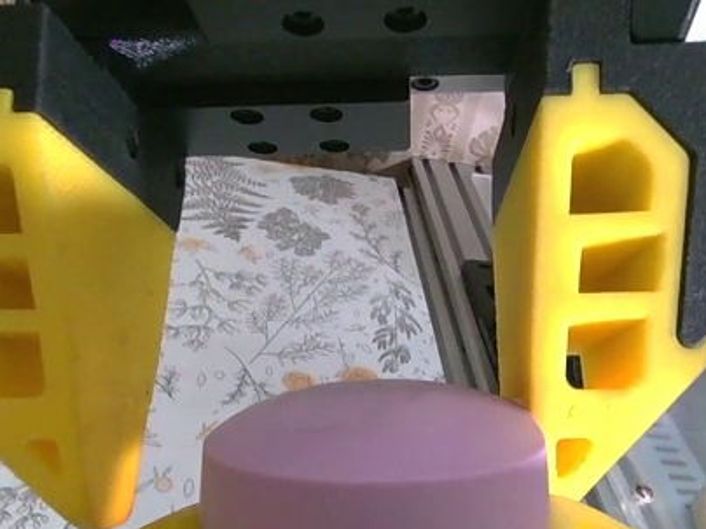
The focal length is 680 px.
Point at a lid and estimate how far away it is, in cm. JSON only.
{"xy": [360, 475], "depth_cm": 6.3}
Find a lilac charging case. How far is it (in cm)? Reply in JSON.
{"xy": [376, 510], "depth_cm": 6.1}
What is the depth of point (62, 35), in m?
0.099
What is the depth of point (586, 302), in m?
0.091
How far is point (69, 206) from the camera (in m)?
0.099
